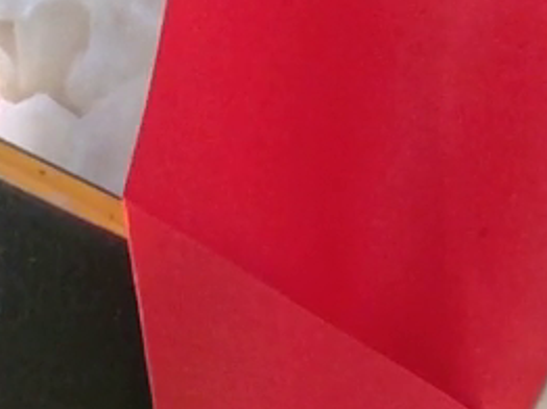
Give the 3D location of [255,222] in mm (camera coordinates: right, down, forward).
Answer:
(-3, 3, 148)

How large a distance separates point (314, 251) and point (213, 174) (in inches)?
1.05

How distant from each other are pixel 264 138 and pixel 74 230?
0.061m

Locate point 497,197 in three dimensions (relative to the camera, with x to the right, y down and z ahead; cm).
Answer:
(3.3, -0.1, 12.2)

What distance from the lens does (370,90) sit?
0.449 feet

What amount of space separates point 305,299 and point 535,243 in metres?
0.040

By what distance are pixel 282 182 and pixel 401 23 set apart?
0.110 feet

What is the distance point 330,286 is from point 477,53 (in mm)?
44

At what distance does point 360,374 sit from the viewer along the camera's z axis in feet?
0.378

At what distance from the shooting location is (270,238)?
14.6 cm

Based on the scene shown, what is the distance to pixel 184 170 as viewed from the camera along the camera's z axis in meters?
0.159

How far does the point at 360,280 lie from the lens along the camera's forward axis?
0.135 meters

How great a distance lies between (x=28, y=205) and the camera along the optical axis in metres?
0.090

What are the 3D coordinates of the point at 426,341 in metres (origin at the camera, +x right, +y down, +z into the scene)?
(0.023, 0.021, 0.126)

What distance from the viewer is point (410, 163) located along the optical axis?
0.131 metres

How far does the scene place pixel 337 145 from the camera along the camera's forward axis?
0.459ft

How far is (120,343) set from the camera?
97mm
